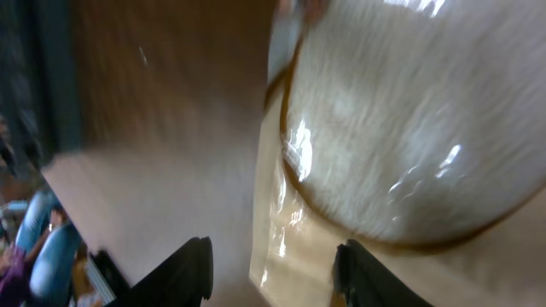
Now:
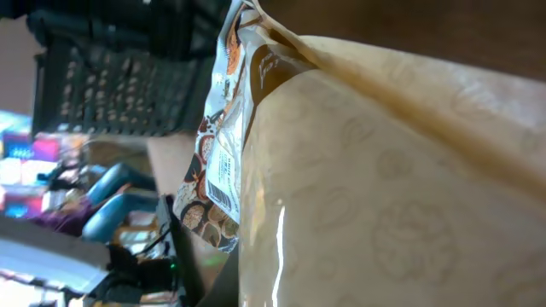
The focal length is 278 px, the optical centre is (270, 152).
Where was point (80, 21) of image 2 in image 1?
out of view
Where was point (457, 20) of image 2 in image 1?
out of view
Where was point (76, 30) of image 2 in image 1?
out of view
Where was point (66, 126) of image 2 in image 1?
out of view
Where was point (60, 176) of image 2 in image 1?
out of view
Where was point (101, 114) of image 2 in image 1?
out of view
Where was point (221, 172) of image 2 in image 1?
out of view
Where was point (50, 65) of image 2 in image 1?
out of view
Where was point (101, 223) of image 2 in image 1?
[46, 271]
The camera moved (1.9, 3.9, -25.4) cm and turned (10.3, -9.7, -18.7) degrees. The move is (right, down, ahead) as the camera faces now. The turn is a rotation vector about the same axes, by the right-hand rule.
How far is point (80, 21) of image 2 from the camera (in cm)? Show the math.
Match in image 1: out of view, so can't triangulate
Estimated depth ~ 29.0 cm
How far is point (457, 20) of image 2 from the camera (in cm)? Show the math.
Match in image 1: out of view, so can't triangulate
Estimated depth ~ 22.8 cm
